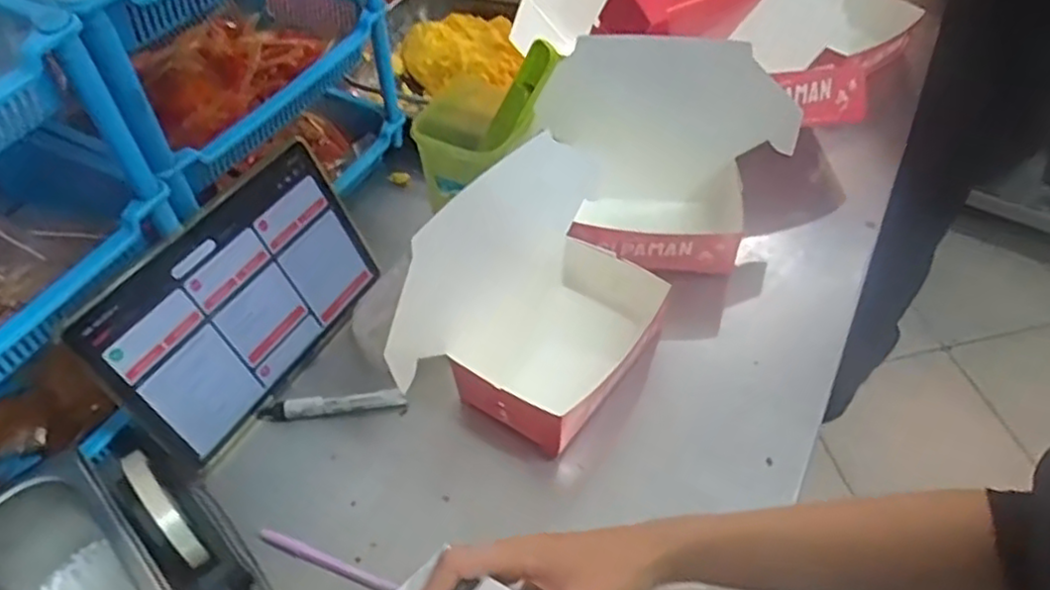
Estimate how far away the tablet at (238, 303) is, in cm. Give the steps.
Edges: (123, 406), (341, 202)
True size across the line of sight ≈ 25.5 cm
Apparent size = √((341 - 123)² + (406 - 202)²) = 299 px
Focal length ≈ 700 px
Depth = focal length × true size / apparent size = 700 × 25.5 / 299 = 59.7 cm
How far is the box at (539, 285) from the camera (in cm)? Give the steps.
Edges: (588, 155), (401, 390)
True size across the line of sight ≈ 24.4 cm
Apparent size = √((588 - 401)² + (390 - 155)²) = 300 px
Depth = focal length × true size / apparent size = 700 × 24.4 / 300 = 56.9 cm
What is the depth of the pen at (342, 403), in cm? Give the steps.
Edges: (258, 413), (404, 397)
True size across the line of sight ≈ 12.8 cm
Apparent size = √((404 - 258)² + (413 - 397)²) = 147 px
Depth = focal length × true size / apparent size = 700 × 12.8 / 147 = 61.0 cm
